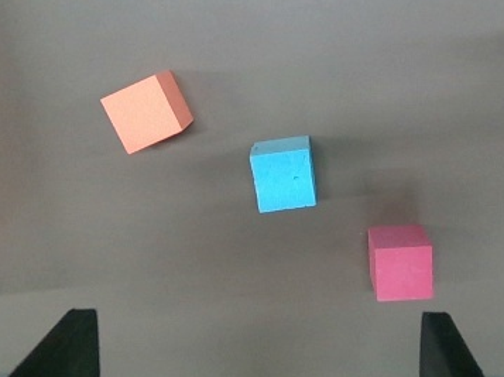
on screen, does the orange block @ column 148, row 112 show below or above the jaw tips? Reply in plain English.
In the photo, the orange block @ column 148, row 112 is above the jaw tips.
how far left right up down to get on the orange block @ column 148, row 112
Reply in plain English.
In the plane perpendicular to the gripper's axis, the tool must move to align with the orange block @ column 148, row 112 by 13.2 cm left and 3.6 cm up.
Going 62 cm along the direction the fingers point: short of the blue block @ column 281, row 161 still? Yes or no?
No
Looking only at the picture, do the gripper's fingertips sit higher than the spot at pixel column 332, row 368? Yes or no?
Yes.
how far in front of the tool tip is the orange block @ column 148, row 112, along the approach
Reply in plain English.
The gripper's remaining advance to be level with the orange block @ column 148, row 112 is 36.5 cm.
